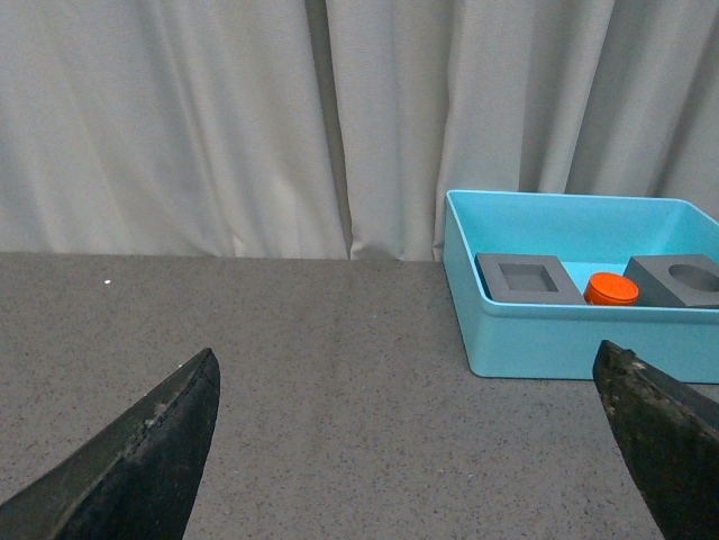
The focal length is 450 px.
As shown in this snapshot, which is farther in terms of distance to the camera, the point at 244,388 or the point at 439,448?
the point at 244,388

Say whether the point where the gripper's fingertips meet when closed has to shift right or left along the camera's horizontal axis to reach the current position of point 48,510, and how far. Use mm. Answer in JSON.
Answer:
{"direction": "left", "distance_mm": 51}

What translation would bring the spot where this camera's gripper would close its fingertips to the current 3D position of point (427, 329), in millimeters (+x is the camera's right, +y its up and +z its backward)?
(68, -41, -414)

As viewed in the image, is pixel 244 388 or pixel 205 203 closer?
pixel 244 388

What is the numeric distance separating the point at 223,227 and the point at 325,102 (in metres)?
0.218

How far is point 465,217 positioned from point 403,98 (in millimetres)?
176

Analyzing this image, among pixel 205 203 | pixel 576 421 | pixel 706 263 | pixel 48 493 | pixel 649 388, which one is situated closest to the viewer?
pixel 48 493

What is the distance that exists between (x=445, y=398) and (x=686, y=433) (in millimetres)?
370

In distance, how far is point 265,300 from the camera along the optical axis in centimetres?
55.2

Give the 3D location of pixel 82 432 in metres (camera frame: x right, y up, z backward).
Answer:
(-0.243, -0.136, -0.390)

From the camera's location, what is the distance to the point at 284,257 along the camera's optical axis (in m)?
0.636

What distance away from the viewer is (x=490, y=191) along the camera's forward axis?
58.2cm

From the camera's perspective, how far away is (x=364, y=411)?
1.366 feet

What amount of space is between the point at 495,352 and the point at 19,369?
474mm

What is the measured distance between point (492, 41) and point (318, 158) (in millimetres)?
231

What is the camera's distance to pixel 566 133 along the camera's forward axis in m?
0.539

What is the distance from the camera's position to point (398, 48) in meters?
0.492

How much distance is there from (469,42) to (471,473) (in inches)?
16.68

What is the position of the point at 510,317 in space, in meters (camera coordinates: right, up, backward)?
(0.133, -0.036, -0.395)

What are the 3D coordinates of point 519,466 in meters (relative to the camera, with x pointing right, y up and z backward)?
(0.134, -0.158, -0.373)

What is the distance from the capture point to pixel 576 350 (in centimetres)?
42.2

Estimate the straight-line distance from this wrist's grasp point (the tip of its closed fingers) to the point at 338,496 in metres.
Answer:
0.291

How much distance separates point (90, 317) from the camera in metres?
0.516

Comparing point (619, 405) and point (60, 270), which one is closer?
point (619, 405)

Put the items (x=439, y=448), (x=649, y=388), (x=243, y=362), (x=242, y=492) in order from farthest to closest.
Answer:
(x=243, y=362) → (x=439, y=448) → (x=242, y=492) → (x=649, y=388)

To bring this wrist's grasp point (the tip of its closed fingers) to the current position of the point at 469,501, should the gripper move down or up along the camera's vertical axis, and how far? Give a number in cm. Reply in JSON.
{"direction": "down", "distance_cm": 15.6}

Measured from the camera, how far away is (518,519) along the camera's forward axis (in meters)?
0.336
